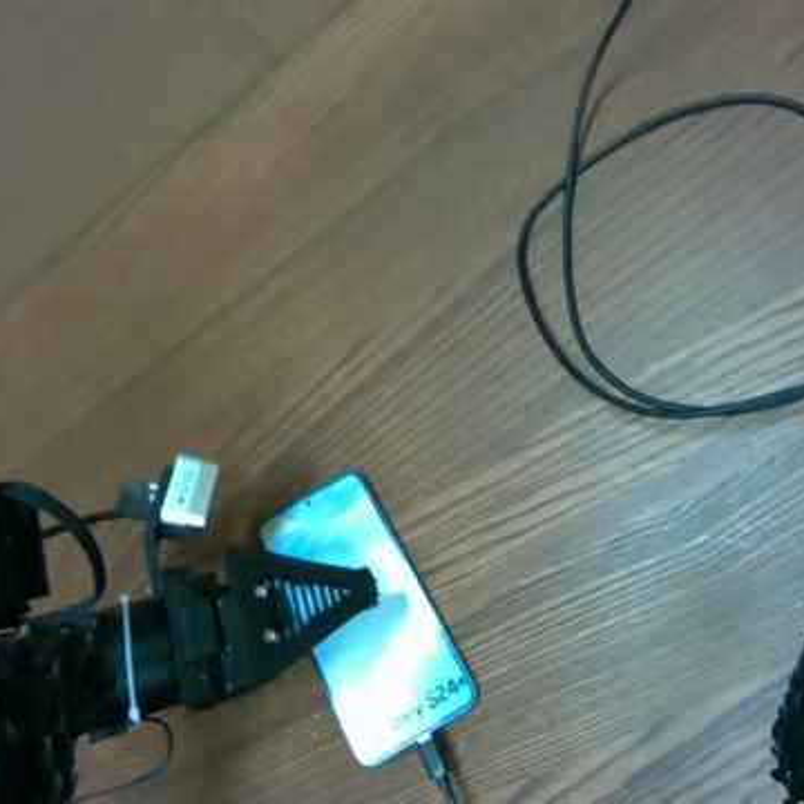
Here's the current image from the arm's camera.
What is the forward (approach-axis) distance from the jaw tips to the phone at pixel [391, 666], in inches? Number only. 9.8
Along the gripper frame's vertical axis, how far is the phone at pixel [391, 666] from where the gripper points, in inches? down by 9.7
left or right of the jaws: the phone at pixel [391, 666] left
